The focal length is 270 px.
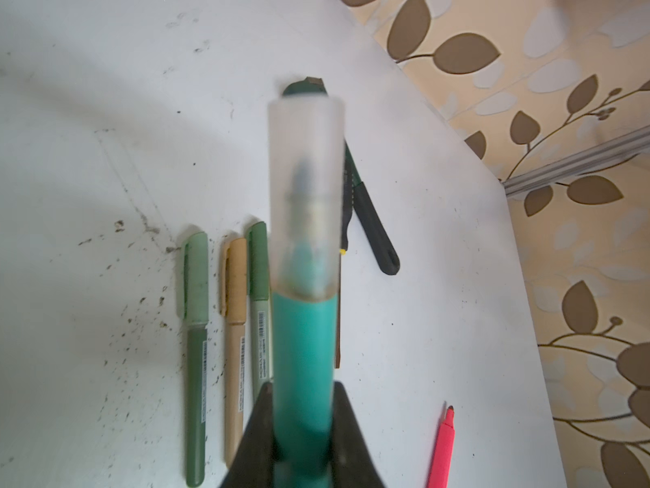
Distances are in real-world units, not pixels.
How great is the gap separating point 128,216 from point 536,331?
85.1 cm

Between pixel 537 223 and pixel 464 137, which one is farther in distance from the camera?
pixel 537 223

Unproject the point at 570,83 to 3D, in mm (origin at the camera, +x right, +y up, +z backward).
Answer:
(472, 291, -568)

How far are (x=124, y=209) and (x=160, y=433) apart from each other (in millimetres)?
124

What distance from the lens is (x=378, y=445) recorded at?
25.1 cm

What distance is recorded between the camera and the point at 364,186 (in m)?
0.31

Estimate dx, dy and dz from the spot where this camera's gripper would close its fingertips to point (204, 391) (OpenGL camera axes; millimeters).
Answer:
(-63, -31, -62)

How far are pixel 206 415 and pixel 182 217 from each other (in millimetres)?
120

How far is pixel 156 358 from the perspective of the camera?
151 mm

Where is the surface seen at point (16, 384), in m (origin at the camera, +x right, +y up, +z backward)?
(-0.141, -0.060, -0.113)

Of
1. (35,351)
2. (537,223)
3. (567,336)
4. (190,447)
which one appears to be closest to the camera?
(35,351)

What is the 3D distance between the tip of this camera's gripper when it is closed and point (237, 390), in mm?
96

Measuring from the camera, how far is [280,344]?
0.206 feet

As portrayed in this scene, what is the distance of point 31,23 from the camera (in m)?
0.15

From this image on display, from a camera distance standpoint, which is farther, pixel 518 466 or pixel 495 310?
pixel 495 310

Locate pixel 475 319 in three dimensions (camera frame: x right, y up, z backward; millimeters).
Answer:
(238, -112, -457)

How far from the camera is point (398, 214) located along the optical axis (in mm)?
378

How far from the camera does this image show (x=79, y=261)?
13.8cm

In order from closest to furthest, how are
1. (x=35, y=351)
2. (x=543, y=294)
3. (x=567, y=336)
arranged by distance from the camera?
(x=35, y=351) < (x=567, y=336) < (x=543, y=294)

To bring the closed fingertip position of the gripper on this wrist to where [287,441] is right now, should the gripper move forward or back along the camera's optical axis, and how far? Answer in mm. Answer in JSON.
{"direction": "back", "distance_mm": 26}

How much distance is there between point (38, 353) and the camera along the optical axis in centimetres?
12.0

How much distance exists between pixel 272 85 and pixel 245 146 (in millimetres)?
86

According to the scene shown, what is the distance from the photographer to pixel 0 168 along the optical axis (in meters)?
0.12

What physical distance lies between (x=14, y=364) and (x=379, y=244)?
286 mm

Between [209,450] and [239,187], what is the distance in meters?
0.17

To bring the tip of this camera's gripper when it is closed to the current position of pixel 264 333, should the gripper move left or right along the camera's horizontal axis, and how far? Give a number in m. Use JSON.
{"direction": "left", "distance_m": 0.035}

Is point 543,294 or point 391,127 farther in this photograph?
point 543,294
